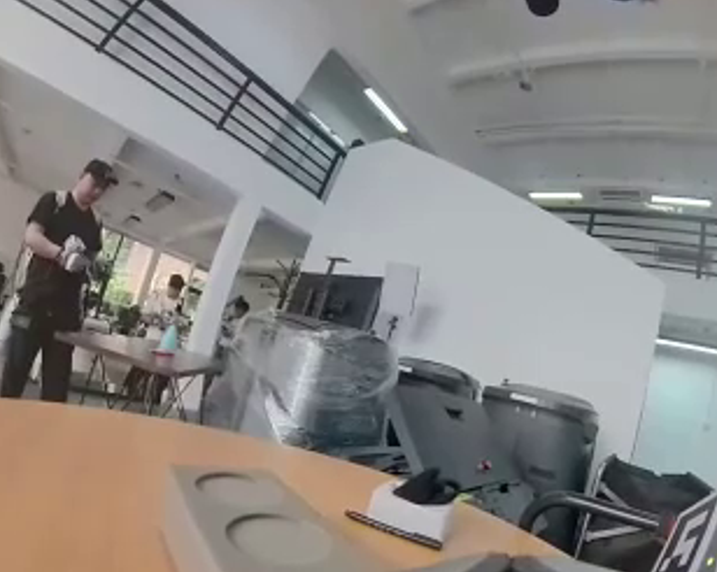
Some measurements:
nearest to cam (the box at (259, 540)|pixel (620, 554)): box at (259, 540)
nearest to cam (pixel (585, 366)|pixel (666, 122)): pixel (585, 366)
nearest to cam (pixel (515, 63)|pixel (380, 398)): pixel (380, 398)
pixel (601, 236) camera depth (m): 4.2
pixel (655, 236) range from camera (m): 3.7
